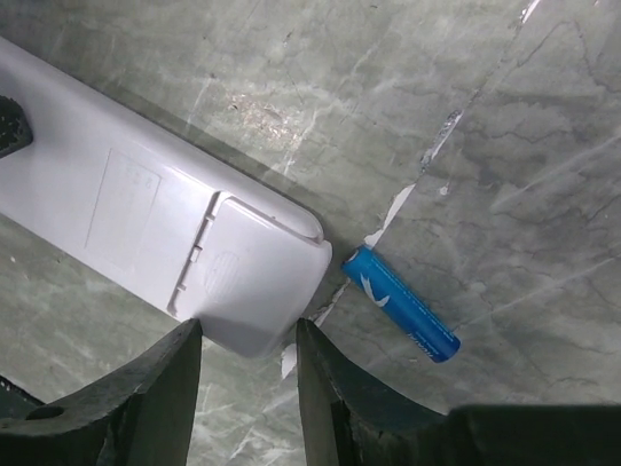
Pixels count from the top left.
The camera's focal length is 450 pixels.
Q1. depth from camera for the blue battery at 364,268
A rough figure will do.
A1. That's 5 in.

